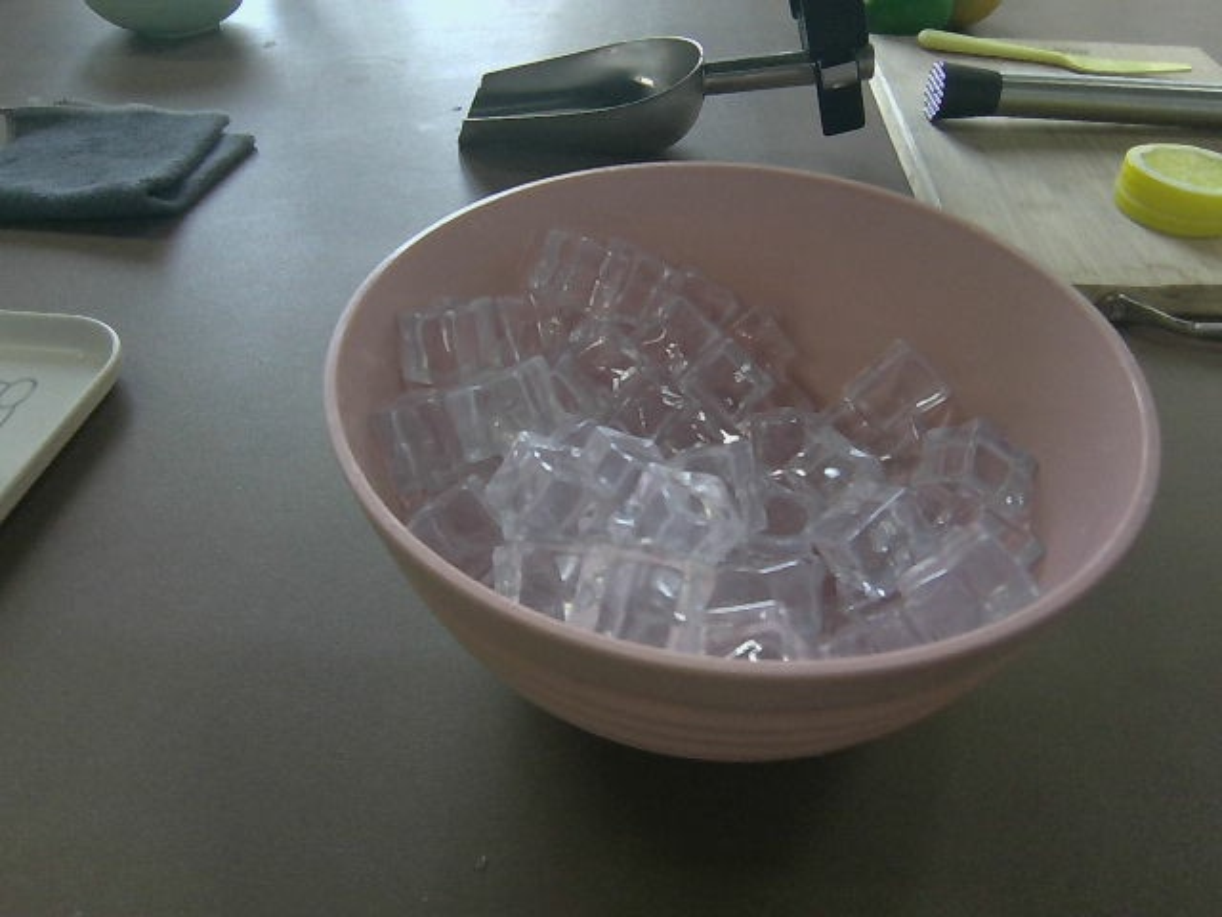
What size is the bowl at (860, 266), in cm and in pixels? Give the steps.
Real span ≈ 17.8 cm
Edge pixels: (338, 461), (1158, 461)
Span in the image = 1158 - 338 = 820 px
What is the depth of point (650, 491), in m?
0.211
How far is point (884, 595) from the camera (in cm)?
21.5
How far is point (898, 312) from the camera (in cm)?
28.8
